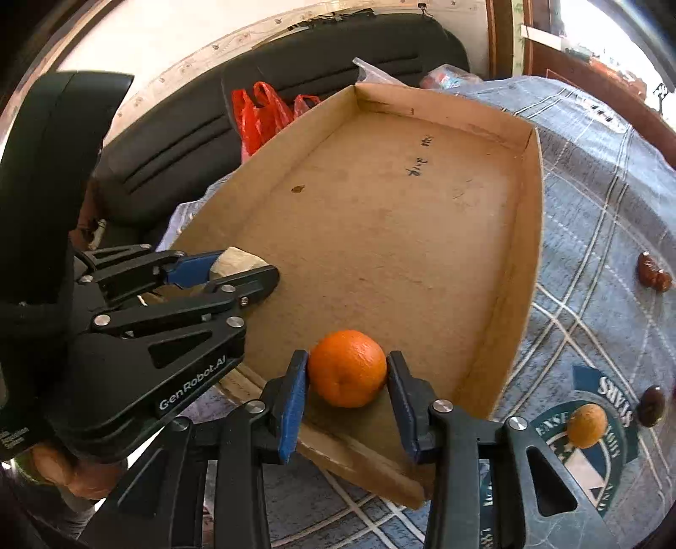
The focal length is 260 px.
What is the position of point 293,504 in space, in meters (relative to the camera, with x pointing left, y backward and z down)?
(0.027, -0.099, 0.111)

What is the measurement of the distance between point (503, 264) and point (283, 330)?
140 mm

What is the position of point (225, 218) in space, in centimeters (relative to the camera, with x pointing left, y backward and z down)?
(9.1, -17.9, -5.5)

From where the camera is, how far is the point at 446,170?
0.18 m

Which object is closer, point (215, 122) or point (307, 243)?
point (307, 243)

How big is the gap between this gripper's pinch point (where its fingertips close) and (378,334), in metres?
0.02

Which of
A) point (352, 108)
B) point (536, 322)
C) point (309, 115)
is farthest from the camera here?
point (352, 108)

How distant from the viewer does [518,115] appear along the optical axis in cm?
22.2

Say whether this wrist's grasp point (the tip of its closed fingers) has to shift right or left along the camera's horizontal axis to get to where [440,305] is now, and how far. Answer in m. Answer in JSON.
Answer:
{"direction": "right", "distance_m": 0.051}

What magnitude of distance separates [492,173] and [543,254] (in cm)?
8.4

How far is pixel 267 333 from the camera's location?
147 mm

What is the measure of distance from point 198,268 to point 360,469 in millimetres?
135

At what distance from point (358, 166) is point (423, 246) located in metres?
0.10

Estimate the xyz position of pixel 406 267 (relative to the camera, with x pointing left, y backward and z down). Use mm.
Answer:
(-36, -151, -14)

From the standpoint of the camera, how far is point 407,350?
0.13m

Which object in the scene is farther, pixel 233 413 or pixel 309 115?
pixel 309 115

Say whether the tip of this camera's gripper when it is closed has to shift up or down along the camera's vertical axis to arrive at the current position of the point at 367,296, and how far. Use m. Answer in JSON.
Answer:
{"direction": "up", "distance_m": 0.034}

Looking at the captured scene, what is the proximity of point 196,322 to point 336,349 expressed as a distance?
5.9cm

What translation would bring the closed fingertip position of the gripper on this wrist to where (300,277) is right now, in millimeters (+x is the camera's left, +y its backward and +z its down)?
(29, -31, -45)

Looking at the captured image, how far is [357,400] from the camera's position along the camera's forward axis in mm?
105

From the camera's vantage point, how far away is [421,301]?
140mm

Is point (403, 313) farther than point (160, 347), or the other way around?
point (403, 313)

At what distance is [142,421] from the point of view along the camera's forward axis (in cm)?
4.9

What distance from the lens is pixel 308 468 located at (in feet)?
0.36

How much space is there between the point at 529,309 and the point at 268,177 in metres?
0.21

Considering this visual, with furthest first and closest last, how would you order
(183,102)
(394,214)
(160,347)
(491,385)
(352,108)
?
(183,102), (352,108), (394,214), (491,385), (160,347)

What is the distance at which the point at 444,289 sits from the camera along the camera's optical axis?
0.461ft
